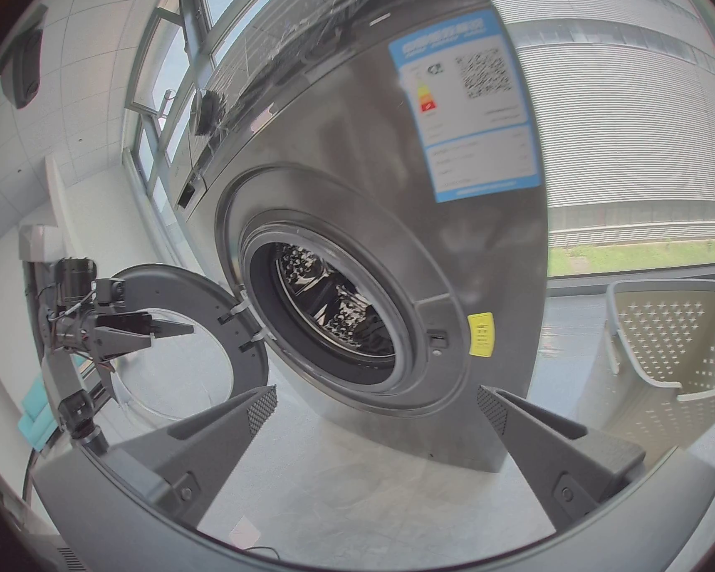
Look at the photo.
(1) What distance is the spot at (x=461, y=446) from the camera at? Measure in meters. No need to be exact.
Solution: 0.32m
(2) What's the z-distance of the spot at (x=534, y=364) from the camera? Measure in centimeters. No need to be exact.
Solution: 16cm
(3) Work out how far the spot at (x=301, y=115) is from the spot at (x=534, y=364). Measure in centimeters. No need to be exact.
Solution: 29cm
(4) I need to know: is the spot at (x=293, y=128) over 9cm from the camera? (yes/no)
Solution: Yes
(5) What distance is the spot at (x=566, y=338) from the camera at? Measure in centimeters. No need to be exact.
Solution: 53cm
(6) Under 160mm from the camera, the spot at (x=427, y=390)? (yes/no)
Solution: No
